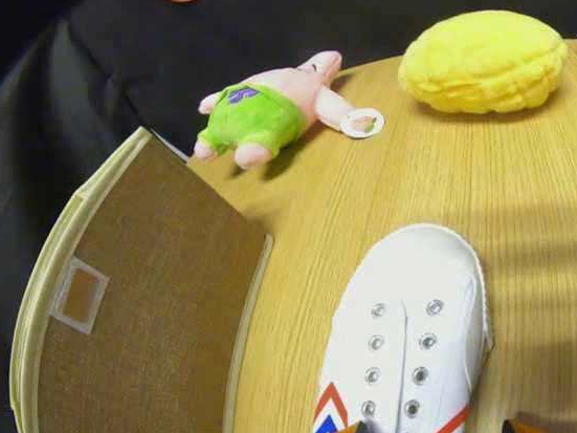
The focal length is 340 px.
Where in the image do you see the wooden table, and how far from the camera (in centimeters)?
[570,200], 17.9 centimeters

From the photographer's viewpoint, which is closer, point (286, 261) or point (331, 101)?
point (286, 261)

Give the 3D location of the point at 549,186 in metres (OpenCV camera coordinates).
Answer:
(0.181, -0.035, 0.196)

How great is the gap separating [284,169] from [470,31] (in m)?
0.266

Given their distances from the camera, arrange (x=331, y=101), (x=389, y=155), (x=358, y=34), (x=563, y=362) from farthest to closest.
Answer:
(x=358, y=34) → (x=331, y=101) → (x=389, y=155) → (x=563, y=362)

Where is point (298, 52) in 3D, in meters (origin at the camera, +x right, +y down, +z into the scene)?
(-0.022, -0.449, 0.751)

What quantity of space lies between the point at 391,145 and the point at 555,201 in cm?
17.8

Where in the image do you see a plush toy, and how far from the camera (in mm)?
[265,111], 389 mm

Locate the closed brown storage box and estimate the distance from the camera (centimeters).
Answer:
[145,337], 21.5 centimeters

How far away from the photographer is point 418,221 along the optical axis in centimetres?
24.7

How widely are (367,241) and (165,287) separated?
0.523 ft

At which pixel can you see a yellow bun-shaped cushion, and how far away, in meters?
[484, 61], 0.220 meters

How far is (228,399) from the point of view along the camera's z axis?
0.243 m

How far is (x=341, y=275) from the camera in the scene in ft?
0.839

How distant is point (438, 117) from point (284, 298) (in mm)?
250

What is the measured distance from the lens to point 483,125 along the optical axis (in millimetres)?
275

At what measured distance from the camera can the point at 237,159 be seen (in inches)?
15.22

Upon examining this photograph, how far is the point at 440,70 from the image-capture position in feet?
0.841

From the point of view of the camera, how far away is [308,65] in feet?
1.639

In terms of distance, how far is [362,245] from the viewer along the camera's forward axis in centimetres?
26.3

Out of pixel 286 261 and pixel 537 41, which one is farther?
pixel 286 261
